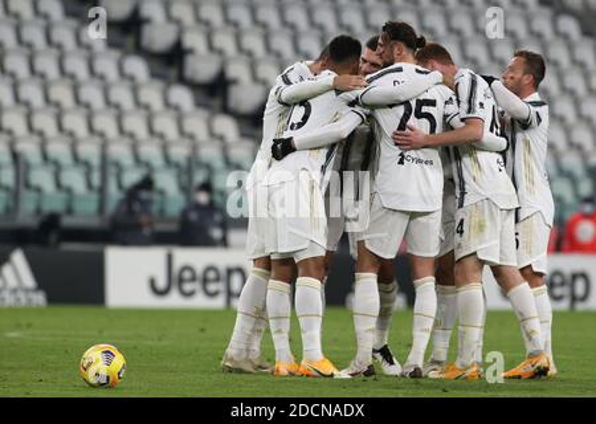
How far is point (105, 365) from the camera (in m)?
8.820
